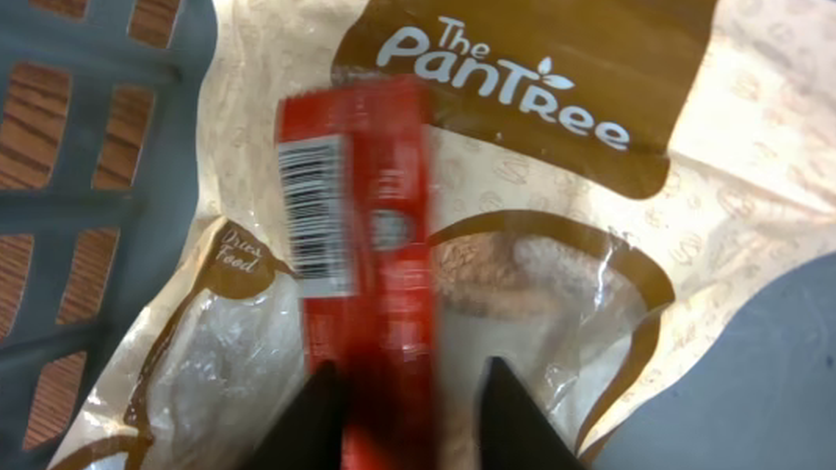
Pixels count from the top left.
In order to align with the beige plastic snack pouch at (666, 127), should the arm translate left or right?
Answer:
Right
Along the gripper's forward direction, how far do the fingertips have left to the red packet at (353, 152)?
Answer:
Around 0.9 centimetres
How far is the beige plastic snack pouch at (666, 127) displaced vertically from the end effector's aim, in the end effector frame?
Answer:
Up by 4.1 centimetres
Is the robot's tool lined up with the red packet at (353, 152), allowing 3 centimetres of error? Yes or no?
Answer:
No
How much more forward travel do the fingers need to be level with the beige plastic snack pouch at (666, 127)?
Answer:
Around 3.0 centimetres
